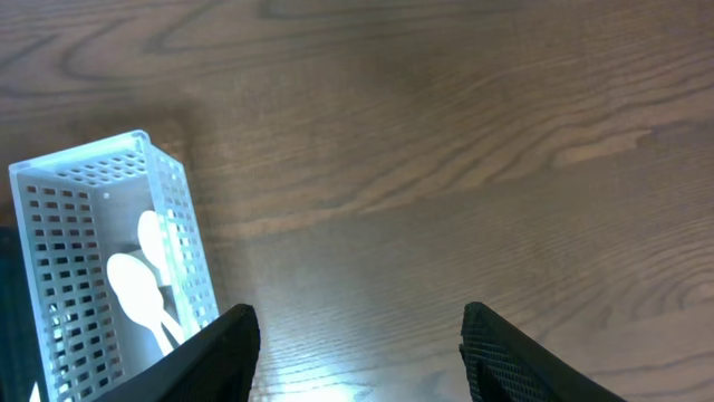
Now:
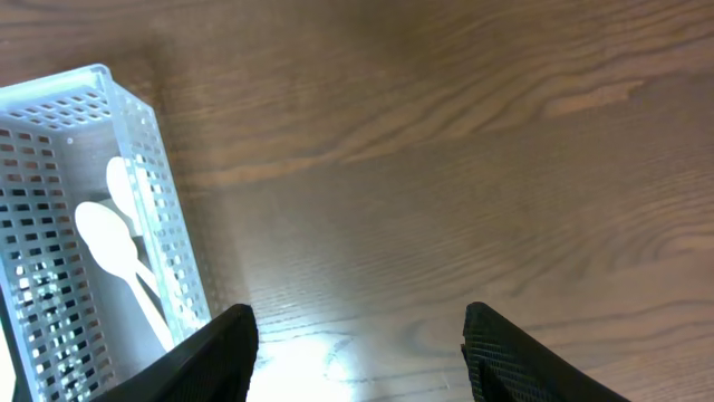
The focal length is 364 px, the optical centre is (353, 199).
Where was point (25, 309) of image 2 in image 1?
[57, 360]
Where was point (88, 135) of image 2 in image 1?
[123, 190]
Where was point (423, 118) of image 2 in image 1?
[437, 170]
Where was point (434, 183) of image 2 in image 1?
[450, 232]
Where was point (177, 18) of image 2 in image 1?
[208, 83]
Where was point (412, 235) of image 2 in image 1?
[429, 283]
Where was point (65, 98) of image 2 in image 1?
[106, 159]
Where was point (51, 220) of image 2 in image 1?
[86, 271]
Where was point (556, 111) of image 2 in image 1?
[566, 160]
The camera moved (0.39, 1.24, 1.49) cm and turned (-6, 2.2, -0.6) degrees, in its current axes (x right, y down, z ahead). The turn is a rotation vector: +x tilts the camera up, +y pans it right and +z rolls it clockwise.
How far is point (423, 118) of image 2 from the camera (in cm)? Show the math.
In image 1: (437, 170)
Lens distortion: small
With the camera's turn undone = (437, 170) rotated by (6, -2.2, 0.6) degrees = (424, 132)
Disparity in y = 132 - 118 = 14 px
Pixels from centre = 132 - 199 = -67 px
Depth = (focal length · move down - pixels from centre · move ahead) / disparity = (364 · 1.24 - (-67) · 1.49) / 14 = (451.36 - (-99.83)) / 14 = 551.19 / 14 = 39.4 cm
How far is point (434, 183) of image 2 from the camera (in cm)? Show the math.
In image 1: (450, 232)
Lens distortion: small
With the camera's turn undone = (450, 232) rotated by (6, -2.2, 0.6) degrees = (435, 195)
Disparity in y = 195 - 183 = 12 px
Pixels from centre = 195 - 199 = -4 px
Depth = (focal length · move down - pixels from centre · move ahead) / disparity = (364 · 1.24 - (-4) · 1.49) / 12 = (451.36 - (-5.96)) / 12 = 457.32 / 12 = 38.1 cm
